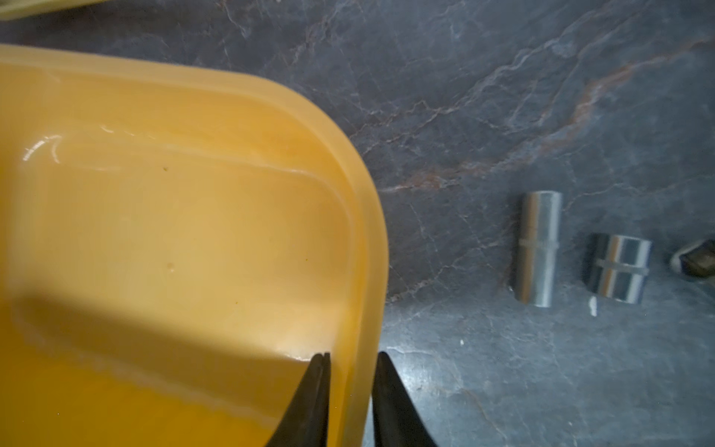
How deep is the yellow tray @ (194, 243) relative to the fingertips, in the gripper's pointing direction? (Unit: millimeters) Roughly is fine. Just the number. 60
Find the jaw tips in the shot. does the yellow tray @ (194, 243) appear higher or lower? higher
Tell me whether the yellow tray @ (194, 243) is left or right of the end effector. left
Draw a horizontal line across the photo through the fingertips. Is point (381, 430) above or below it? below
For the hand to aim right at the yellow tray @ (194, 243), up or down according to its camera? up
